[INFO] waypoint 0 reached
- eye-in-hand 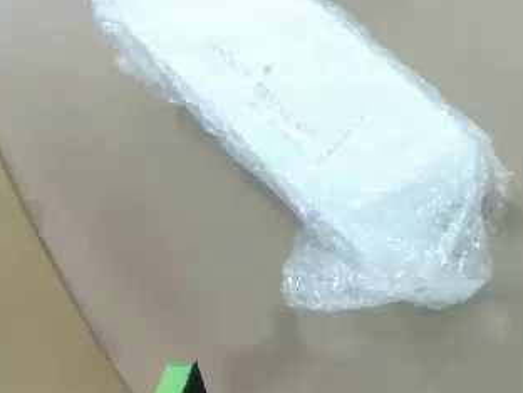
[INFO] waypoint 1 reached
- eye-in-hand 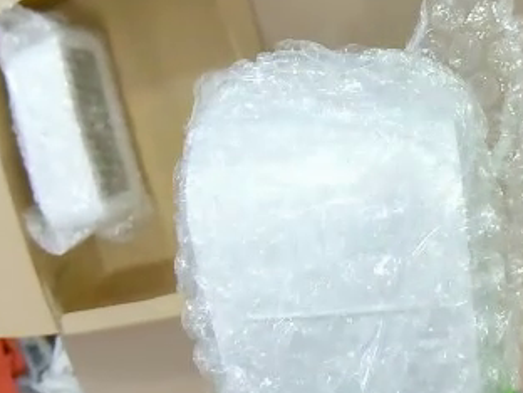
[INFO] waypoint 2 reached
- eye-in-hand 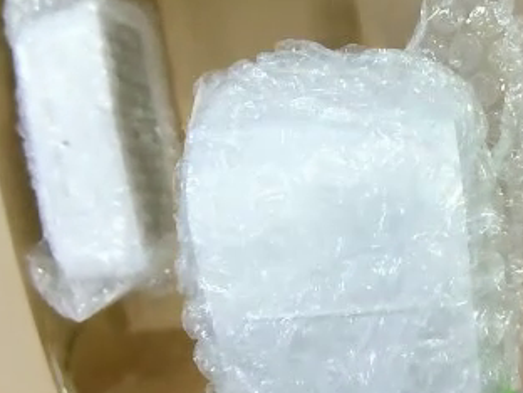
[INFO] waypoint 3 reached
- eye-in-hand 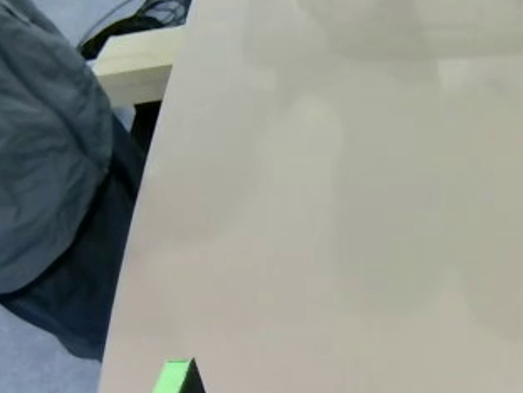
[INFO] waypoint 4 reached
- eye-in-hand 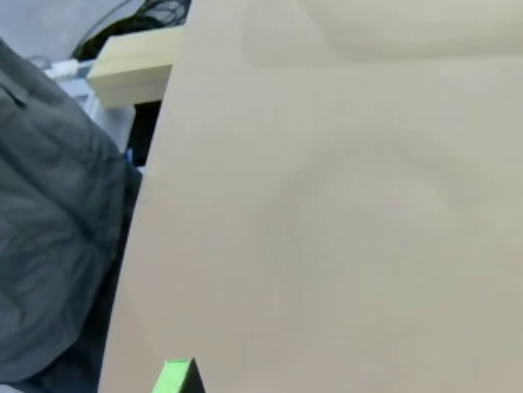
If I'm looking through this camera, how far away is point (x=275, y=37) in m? 0.679 m or so.
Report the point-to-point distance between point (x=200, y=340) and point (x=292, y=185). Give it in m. Straight line: 0.166 m.
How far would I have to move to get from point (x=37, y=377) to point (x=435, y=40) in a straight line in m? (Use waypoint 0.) Estimated: 0.215 m.
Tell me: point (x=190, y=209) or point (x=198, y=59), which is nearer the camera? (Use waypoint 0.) Point (x=198, y=59) sits closer.
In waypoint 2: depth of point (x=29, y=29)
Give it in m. Estimated at 0.273 m.
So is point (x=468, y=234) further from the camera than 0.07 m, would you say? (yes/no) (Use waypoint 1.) Yes.
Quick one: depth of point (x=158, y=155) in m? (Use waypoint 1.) Point (x=158, y=155) sits about 0.471 m away.
